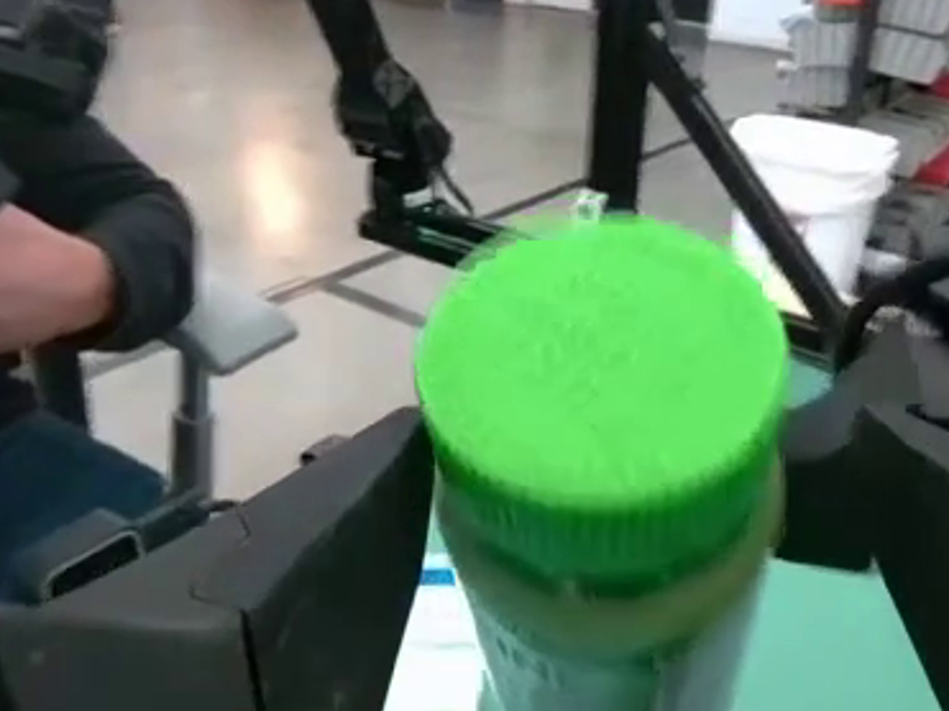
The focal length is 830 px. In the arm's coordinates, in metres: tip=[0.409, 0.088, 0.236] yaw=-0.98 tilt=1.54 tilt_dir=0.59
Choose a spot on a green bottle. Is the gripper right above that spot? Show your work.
Green bottle: pixel (599, 356)
Going straight down, the gripper lands at: (641, 436)
Gap right in the image ≈ -0.008 m
Gap up in the image ≈ -0.009 m (as if seen from straight overhead; perspective puts the point's pixel above the landing spot)
Image right, in the arm's axes = (cos(yaw), sin(yaw)) = (cos(-0.98), sin(-0.98)) = (0.557, -0.830)
Image up, in the arm's axes = (-sin(yaw), cos(yaw)) = (0.830, 0.557)
Move = gap right × image right + gap up × image up = -0.008 × (0.557, -0.830) + (-0.009) × (0.830, 0.557) = (-0.012, 0.002) m
Target = tip + move = (0.409, 0.088) + (-0.012, 0.002) = (0.397, 0.090) m
Distance to move = √((-0.012)² + 0.002²) = 0.012 m
Lined up (within 0.02 m)? 0.012 < 0.02, so yes
